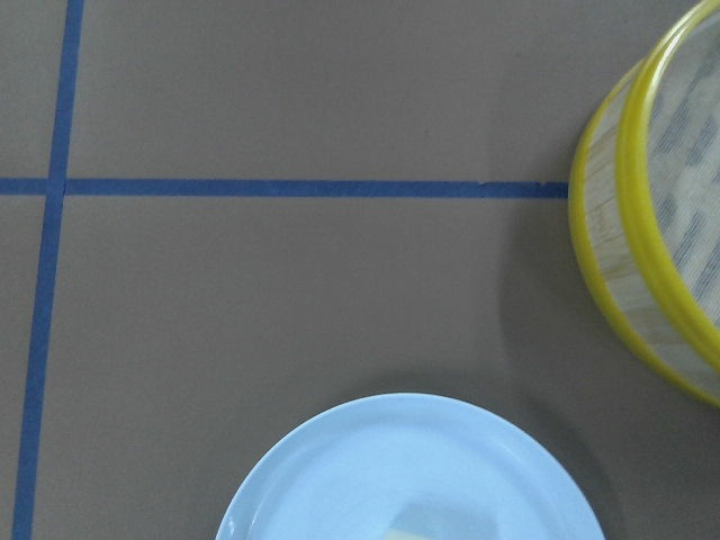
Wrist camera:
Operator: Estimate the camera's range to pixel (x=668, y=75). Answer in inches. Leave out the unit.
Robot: 10.3
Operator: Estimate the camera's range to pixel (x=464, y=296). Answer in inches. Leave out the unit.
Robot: 10.8
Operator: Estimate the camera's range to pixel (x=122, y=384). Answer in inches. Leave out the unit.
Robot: 10.6
